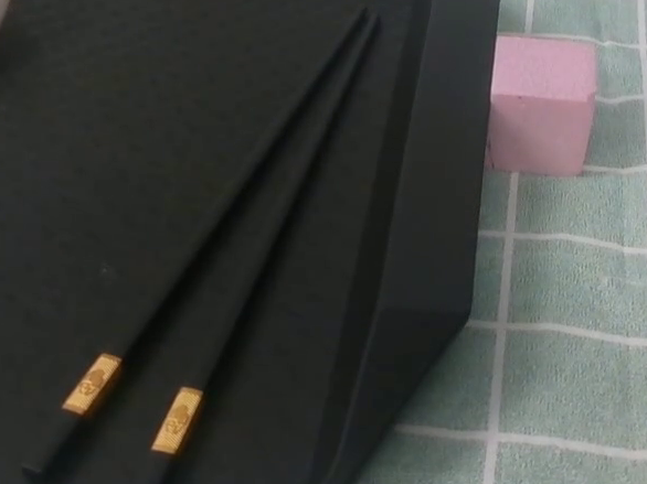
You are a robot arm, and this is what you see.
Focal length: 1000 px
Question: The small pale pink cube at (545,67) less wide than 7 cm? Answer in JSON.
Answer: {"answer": true}

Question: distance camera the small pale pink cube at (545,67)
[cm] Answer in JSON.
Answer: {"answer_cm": 32.3}

